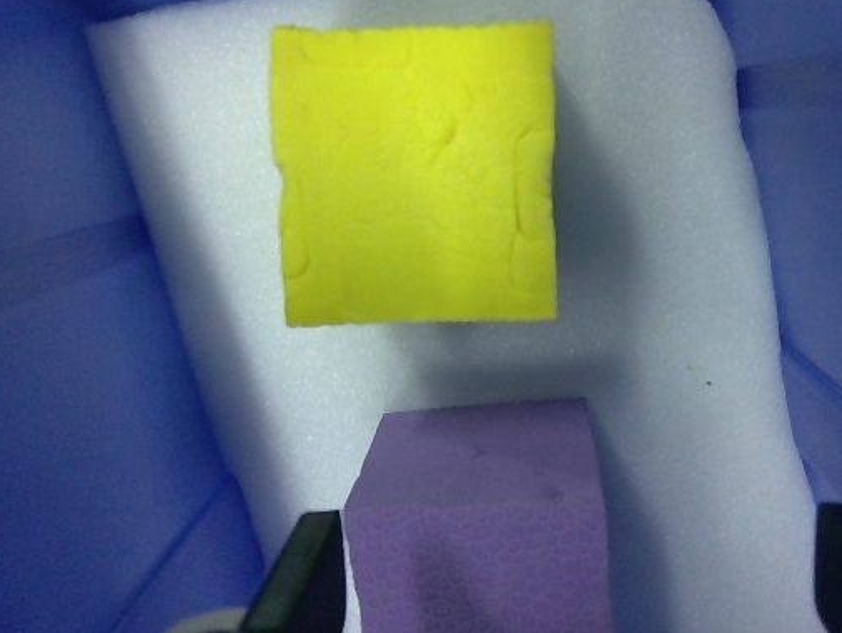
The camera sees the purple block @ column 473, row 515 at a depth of 6.9 in.
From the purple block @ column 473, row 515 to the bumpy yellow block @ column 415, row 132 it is 3.4 in.
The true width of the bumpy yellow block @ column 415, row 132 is 2.2 in.
